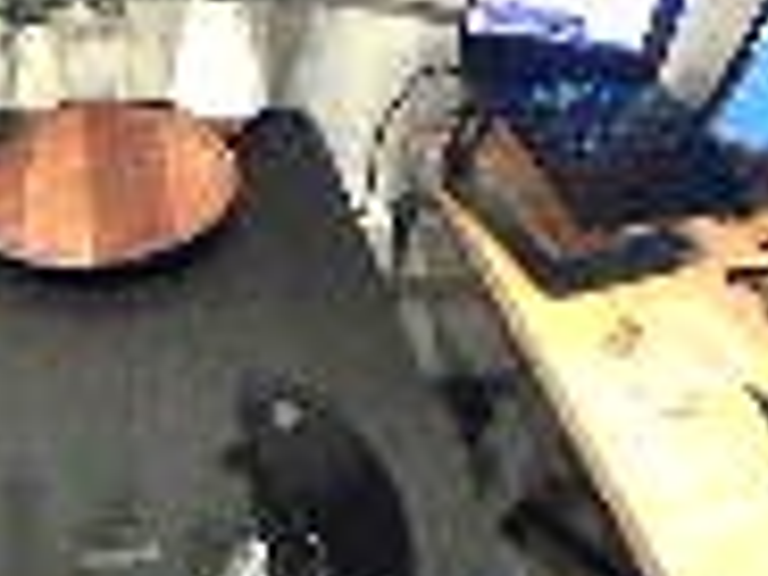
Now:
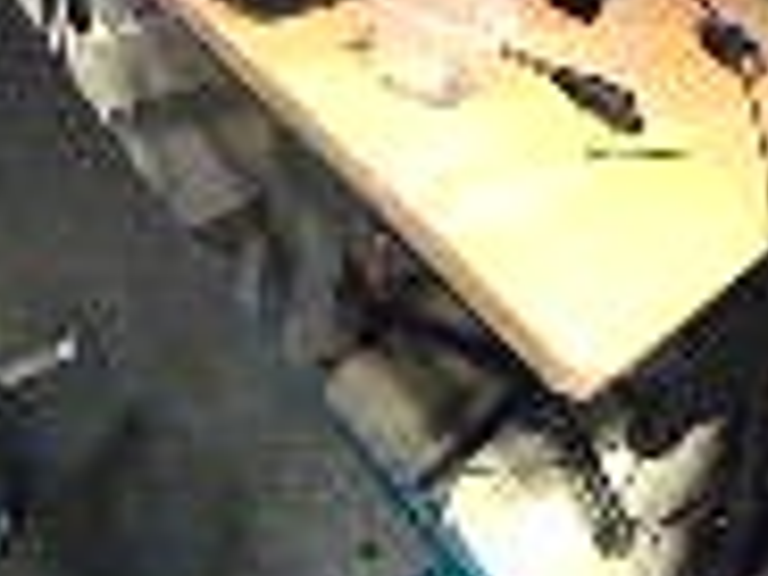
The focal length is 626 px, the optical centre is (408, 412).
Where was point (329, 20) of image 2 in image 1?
[595, 306]
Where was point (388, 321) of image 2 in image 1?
[534, 519]
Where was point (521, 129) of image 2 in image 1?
[726, 454]
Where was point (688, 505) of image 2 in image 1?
out of view
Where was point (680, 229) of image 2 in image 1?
out of view
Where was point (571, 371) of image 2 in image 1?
out of view
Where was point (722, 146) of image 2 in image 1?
out of view
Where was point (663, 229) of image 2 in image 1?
out of view
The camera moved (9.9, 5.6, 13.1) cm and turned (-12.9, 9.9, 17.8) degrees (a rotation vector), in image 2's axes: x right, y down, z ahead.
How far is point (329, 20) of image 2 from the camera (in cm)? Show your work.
Match in image 1: (595, 306)
Lens distortion: too large to triangulate
Depth: about 51.9 cm
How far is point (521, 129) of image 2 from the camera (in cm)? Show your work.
Match in image 1: (726, 454)
Lens distortion: too large to triangulate
Depth: about 48.8 cm
